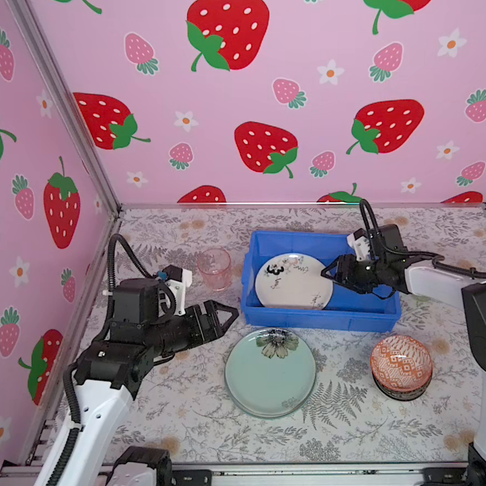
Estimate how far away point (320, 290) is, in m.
1.018
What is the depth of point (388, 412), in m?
0.854
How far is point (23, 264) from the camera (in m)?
0.847
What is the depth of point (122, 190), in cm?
122.9
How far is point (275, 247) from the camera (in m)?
1.085
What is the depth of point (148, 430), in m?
0.832
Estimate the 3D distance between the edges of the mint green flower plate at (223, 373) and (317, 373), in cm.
20.9
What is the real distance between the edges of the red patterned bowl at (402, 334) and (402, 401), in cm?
13.1
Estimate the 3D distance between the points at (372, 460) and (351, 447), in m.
0.046
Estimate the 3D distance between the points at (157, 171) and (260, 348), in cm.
61.6
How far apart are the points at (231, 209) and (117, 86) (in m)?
0.453
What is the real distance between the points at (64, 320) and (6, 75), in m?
0.580
